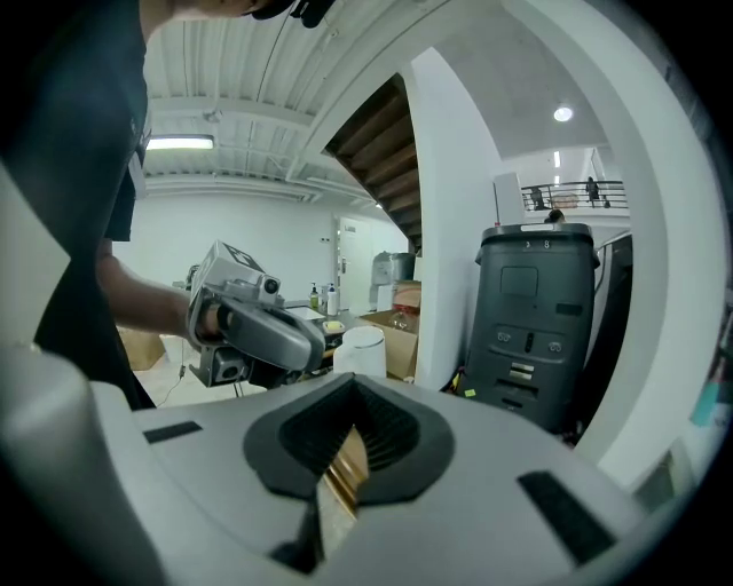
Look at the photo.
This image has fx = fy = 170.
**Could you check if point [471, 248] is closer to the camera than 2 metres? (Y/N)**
Y

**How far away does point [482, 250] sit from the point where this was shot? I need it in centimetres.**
73.2 centimetres

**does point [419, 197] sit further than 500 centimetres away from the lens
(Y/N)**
N

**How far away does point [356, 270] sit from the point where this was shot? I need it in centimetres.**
372.3 centimetres

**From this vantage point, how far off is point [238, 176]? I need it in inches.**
78.5 inches

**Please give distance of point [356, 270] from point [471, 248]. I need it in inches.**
111.9 inches

